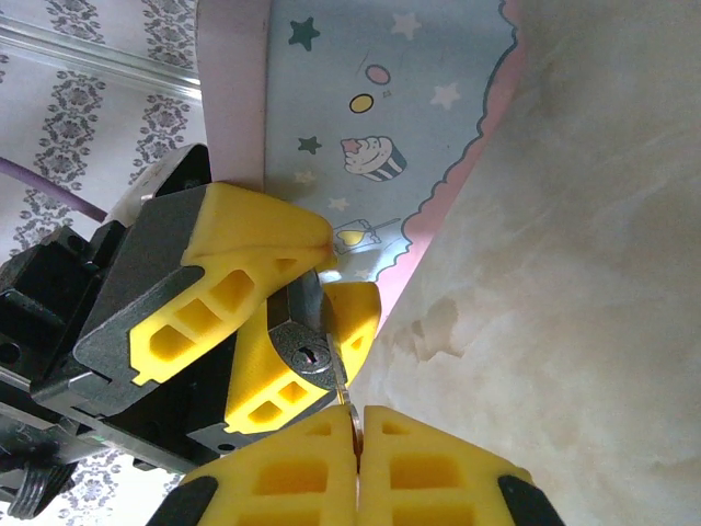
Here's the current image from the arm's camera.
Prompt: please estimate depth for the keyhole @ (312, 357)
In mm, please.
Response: 114 mm.

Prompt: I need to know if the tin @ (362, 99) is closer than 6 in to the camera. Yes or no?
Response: Yes.

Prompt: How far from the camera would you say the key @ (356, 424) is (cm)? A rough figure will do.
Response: 8 cm.

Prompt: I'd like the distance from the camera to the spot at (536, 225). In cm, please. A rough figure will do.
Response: 15 cm.

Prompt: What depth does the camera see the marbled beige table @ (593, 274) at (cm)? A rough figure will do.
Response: 12 cm.

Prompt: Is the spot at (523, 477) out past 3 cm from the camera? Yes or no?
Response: Yes.

